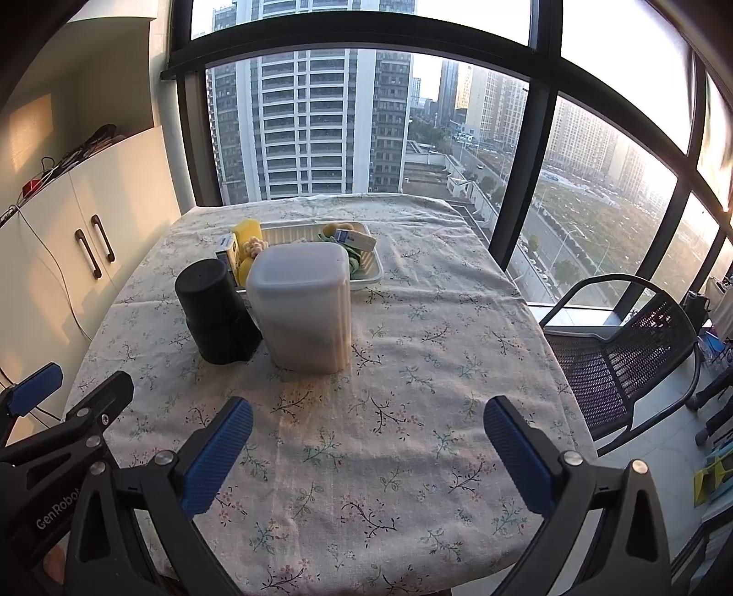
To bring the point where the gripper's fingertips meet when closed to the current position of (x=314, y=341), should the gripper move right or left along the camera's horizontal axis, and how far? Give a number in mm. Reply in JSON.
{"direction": "left", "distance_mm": 57}

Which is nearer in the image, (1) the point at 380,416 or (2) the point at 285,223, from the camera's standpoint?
(1) the point at 380,416

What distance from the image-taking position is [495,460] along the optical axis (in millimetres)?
257

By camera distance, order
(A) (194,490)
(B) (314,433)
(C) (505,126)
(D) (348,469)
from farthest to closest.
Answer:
(C) (505,126), (B) (314,433), (D) (348,469), (A) (194,490)

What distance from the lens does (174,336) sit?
1.168ft

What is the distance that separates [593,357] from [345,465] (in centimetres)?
99.7

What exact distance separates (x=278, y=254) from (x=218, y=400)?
18.6 cm

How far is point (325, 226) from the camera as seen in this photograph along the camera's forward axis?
1.741ft

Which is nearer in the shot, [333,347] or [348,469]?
[348,469]

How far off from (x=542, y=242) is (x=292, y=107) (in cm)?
113.6

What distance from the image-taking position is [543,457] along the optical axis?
0.066 meters

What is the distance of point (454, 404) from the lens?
1.010 ft

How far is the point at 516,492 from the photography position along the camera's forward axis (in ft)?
0.749

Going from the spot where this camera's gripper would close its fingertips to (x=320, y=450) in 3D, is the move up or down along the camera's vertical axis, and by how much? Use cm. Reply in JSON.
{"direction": "down", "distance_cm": 10.0}

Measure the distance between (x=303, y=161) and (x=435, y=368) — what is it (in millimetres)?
868

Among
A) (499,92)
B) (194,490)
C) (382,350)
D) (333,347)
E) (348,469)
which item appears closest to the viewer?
(194,490)

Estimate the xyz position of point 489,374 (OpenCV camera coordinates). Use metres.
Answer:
(0.160, 0.073, 0.340)

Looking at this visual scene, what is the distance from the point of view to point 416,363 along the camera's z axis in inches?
13.74

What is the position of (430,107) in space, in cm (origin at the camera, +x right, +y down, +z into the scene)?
(21.4, -71.4, 73.6)

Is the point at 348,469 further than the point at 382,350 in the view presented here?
No

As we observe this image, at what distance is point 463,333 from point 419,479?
0.216 m

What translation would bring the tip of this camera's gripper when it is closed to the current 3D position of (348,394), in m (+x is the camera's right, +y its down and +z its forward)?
(-0.022, 0.051, 0.186)

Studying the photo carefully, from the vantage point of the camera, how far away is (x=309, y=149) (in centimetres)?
84.0

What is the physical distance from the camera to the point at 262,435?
0.891 ft

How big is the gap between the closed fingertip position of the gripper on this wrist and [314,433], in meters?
0.182

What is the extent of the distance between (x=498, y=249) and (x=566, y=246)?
424mm

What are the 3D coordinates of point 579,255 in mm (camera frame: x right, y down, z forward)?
(1033, -306, 1054)
